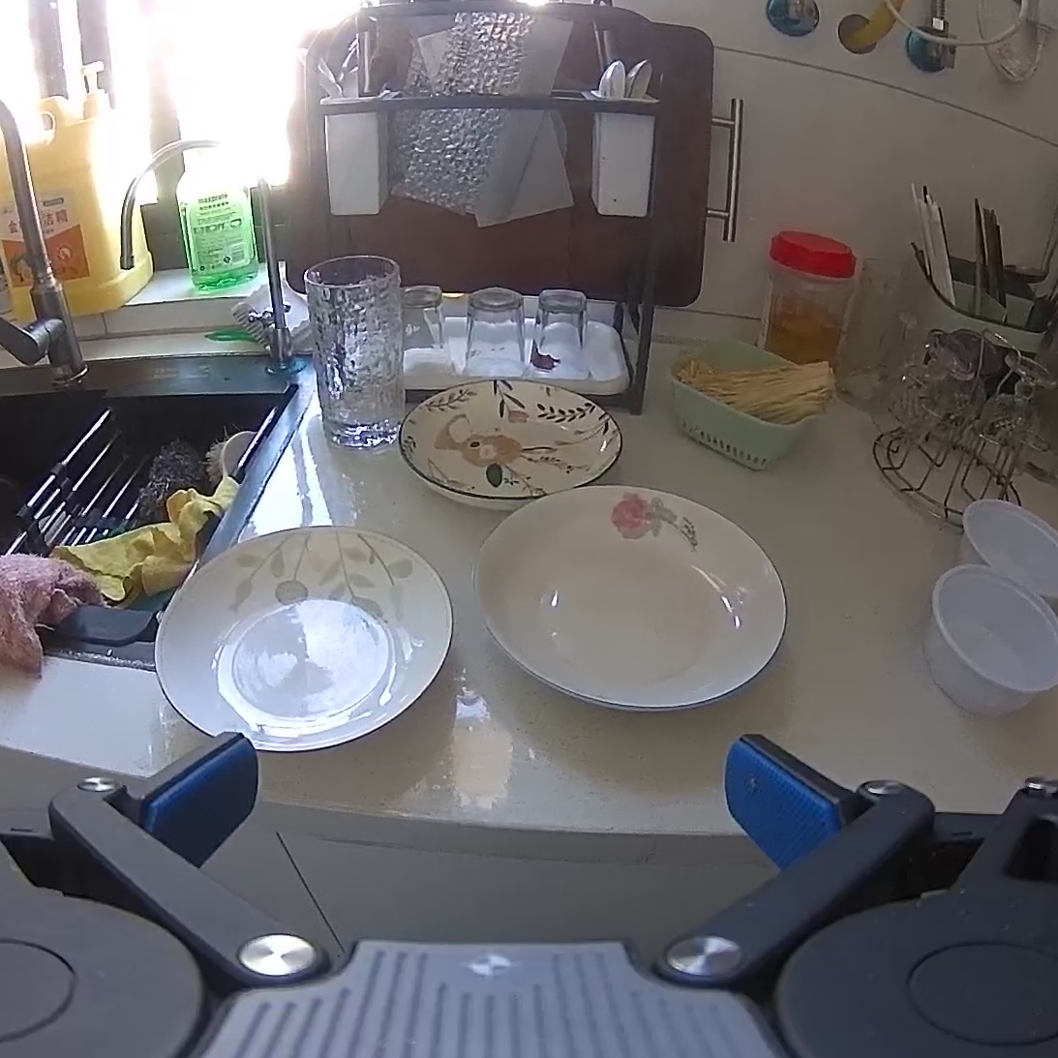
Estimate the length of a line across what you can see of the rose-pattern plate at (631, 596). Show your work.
Physical size ≈ 19.7 cm
Opposite edges: (478, 598), (785, 598)
Size in the image = 785 − 478 = 307 px
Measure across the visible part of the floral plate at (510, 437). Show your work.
Physical size ≈ 18.4 cm
Opposite edges: (399, 440), (622, 440)
Size in the image = 622 − 399 = 223 px
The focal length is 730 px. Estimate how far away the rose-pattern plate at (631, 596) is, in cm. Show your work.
Depth = focal length × physical size ÷ size in the image = 730 × 19.7 ÷ 307 = 46.8 cm
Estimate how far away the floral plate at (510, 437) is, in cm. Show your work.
Depth = focal length × physical size ÷ size in the image = 730 × 18.4 ÷ 223 = 60.2 cm
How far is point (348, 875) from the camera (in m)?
0.42
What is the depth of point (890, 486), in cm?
59.8
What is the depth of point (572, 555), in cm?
51.0
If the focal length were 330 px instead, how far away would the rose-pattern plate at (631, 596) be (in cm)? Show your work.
Depth = focal length × physical size ÷ size in the image = 330 × 19.7 ÷ 307 = 21.2 cm
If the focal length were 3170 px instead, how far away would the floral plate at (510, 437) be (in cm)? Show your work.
Depth = focal length × physical size ÷ size in the image = 3170 × 18.4 ÷ 223 = 261.6 cm
